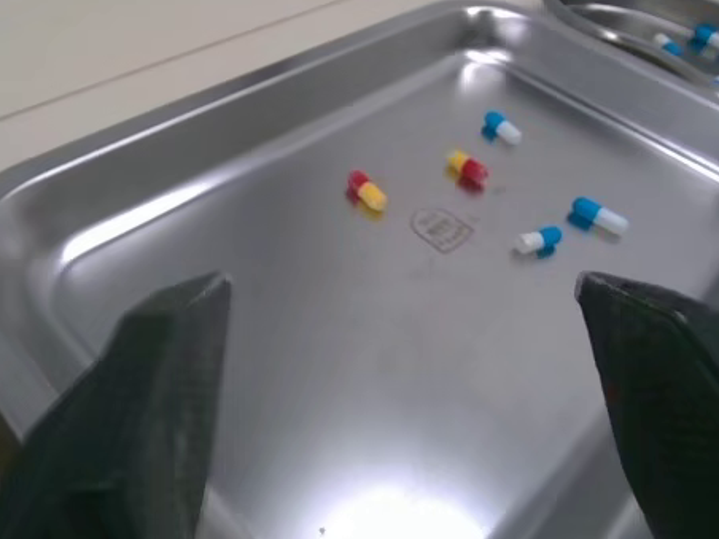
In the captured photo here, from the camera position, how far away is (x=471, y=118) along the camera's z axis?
30.4 cm

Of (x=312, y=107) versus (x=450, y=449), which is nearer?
(x=450, y=449)

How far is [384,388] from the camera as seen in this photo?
19.5 centimetres

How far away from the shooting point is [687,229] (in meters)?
0.259

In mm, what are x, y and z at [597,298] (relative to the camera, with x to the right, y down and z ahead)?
(37, 4, 98)

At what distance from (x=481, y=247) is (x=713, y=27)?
0.260m

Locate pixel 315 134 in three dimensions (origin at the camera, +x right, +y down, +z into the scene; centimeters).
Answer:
(-2.0, -6.2, 28.3)

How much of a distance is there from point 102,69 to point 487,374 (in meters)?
0.237

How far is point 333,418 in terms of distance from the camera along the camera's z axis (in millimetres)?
186

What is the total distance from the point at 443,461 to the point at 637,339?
0.106 meters

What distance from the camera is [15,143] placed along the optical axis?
0.852ft

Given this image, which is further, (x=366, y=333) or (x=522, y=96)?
(x=522, y=96)

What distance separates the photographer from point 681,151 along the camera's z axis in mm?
294

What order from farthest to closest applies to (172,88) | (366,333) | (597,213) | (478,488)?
(172,88)
(597,213)
(366,333)
(478,488)

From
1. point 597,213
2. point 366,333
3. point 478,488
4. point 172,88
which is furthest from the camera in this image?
point 172,88

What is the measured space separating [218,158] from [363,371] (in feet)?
0.369

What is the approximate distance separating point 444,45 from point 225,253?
0.186 metres

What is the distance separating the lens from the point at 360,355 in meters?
0.203

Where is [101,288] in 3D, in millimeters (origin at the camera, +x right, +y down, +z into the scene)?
(-87, 6, 210)

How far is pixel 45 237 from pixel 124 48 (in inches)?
5.85

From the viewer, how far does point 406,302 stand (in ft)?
0.720

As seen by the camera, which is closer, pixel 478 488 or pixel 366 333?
pixel 478 488

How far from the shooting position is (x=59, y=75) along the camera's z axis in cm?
29.7
